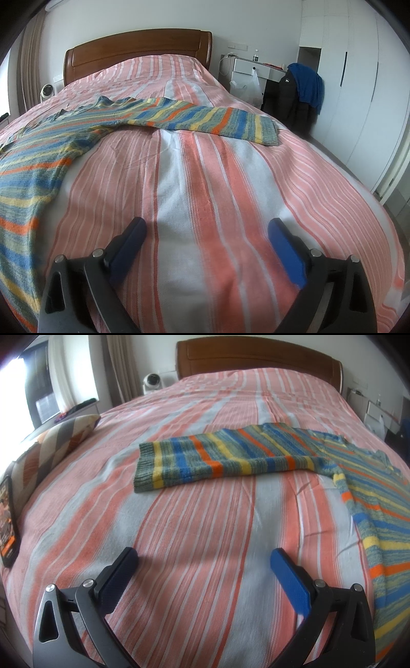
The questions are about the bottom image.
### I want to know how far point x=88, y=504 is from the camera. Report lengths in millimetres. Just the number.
134

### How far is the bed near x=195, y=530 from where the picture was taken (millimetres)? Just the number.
110

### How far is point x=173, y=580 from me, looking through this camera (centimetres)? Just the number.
8.6

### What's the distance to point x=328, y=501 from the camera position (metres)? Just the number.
0.119

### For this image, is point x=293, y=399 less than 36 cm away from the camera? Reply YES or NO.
NO

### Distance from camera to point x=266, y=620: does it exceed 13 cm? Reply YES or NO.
NO

